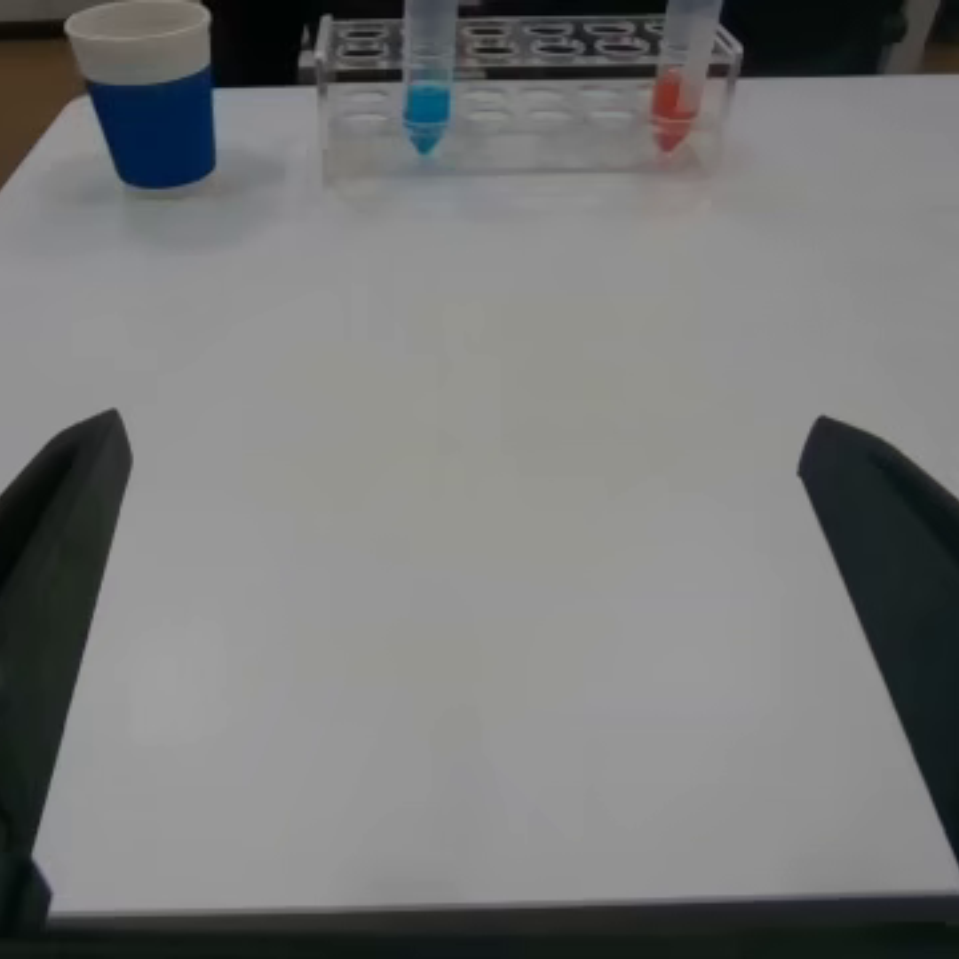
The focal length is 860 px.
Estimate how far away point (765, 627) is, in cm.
27.8
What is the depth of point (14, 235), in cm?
47.3
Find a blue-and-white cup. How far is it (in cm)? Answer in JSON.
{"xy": [155, 142], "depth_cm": 47.4}
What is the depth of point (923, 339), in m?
0.390
